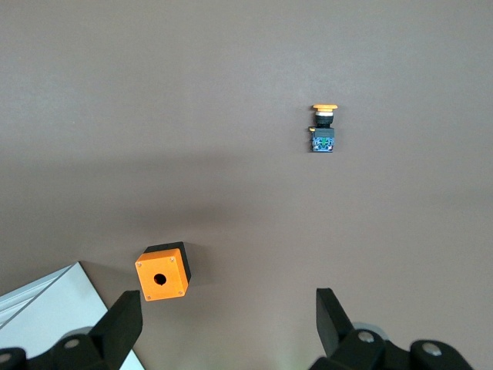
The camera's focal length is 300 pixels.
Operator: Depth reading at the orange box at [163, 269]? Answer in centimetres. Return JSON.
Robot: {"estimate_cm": 51.2}
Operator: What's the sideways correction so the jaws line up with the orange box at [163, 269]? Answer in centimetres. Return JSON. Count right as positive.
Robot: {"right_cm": -13.2}
